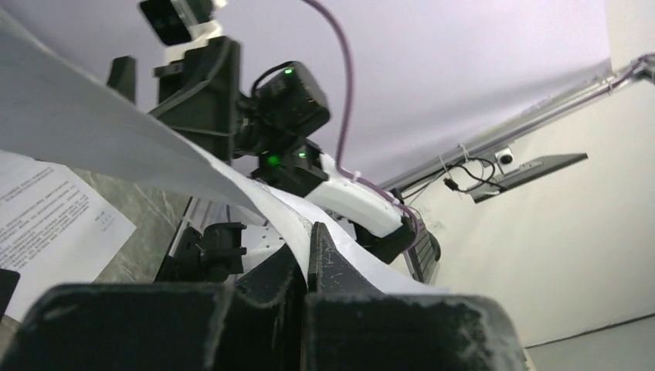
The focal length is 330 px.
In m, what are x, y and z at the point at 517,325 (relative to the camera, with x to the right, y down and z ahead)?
(1.145, 0.825, 1.984)

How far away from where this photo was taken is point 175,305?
33 millimetres

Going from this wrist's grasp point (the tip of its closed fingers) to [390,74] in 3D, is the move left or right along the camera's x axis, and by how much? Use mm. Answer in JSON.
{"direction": "right", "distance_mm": 135}

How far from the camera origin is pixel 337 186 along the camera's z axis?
456 millimetres

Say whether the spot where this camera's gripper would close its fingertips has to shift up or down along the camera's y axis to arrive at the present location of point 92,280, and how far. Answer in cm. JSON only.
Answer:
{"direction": "down", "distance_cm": 11.4}

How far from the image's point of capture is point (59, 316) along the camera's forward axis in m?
0.032

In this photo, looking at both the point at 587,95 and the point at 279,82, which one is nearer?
the point at 279,82

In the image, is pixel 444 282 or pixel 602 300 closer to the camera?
pixel 444 282

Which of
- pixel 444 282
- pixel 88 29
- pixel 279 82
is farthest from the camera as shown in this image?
pixel 444 282

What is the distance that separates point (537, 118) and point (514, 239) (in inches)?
31.55

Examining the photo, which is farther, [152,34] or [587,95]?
[587,95]

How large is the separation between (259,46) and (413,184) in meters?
0.471

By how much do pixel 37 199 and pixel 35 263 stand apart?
9.4 centimetres

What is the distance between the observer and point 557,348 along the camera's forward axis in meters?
2.169

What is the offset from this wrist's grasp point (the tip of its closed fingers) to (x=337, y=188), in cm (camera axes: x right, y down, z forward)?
(2.1, -1.6, 30.8)

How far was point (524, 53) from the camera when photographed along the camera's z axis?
2.159 feet

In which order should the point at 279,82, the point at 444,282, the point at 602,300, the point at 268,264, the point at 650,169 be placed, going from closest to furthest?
the point at 268,264 → the point at 279,82 → the point at 650,169 → the point at 444,282 → the point at 602,300

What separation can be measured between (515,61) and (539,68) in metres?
0.059

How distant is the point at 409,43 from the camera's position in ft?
2.076

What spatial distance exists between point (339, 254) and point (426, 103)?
26.84 inches

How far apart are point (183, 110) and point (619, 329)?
111.40 inches

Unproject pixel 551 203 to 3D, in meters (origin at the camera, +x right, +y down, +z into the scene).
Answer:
(0.830, 0.059, 1.222)

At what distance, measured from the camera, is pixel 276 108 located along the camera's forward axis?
0.342 m

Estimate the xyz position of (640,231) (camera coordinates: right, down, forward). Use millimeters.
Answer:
(1323, 185, 1390)

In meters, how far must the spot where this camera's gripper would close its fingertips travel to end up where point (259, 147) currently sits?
0.243

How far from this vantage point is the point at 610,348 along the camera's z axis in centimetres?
204.1

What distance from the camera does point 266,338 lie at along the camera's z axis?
0.164 feet
